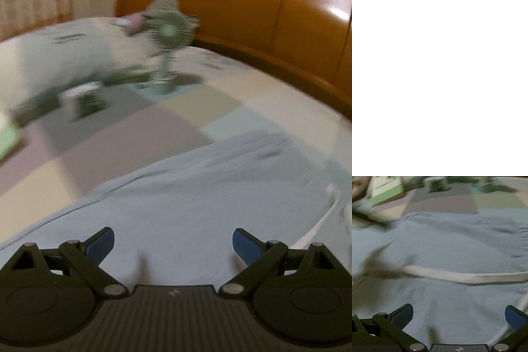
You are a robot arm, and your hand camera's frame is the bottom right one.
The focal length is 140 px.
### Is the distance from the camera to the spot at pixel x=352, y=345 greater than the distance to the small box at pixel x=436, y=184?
no

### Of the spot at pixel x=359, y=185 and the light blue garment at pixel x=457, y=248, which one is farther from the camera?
the spot at pixel x=359, y=185

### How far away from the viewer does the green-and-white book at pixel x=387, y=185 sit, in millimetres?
578 millimetres

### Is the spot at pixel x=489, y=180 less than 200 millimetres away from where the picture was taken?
no

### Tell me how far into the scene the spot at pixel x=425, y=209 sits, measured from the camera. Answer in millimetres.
431 millimetres

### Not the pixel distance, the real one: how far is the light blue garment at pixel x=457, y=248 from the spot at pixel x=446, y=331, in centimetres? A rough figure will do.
15 centimetres

